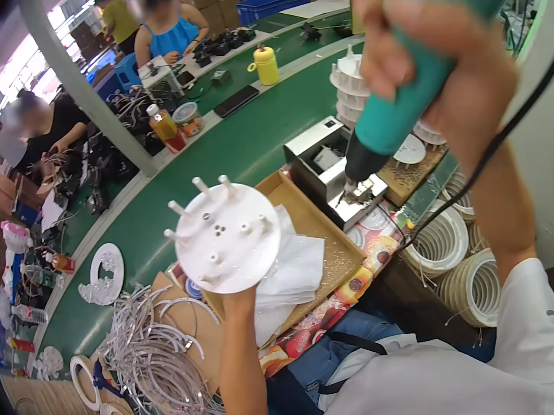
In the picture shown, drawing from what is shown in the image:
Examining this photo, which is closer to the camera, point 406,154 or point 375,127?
point 375,127

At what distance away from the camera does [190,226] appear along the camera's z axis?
0.221 meters

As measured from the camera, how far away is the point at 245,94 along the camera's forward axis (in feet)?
2.412

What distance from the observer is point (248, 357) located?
0.886ft

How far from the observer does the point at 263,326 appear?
43.0 cm

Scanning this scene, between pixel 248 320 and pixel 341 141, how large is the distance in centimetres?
40.2

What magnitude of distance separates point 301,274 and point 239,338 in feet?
0.691

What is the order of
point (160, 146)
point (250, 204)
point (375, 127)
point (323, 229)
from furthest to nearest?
1. point (160, 146)
2. point (323, 229)
3. point (250, 204)
4. point (375, 127)

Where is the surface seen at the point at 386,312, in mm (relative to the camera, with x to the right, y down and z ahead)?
(554, 556, 1035)

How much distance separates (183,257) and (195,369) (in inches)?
15.29

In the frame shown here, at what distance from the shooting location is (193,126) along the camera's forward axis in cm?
67.2

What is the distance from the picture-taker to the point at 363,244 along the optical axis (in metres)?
0.477

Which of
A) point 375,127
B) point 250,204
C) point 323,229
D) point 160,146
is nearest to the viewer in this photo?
point 375,127

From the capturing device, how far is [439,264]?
50.7cm

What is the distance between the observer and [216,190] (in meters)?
0.228

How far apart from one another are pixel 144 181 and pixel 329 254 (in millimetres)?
605

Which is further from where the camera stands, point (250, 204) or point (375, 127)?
point (250, 204)

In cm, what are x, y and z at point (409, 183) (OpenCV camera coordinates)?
(32.4, -5.9, 50.8)

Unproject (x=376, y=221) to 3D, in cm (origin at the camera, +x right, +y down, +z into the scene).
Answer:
(22.3, 3.3, 49.2)

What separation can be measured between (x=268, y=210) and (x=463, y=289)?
0.549m

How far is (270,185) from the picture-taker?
1.796 ft

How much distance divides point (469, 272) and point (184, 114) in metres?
0.921

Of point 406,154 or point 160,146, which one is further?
point 160,146
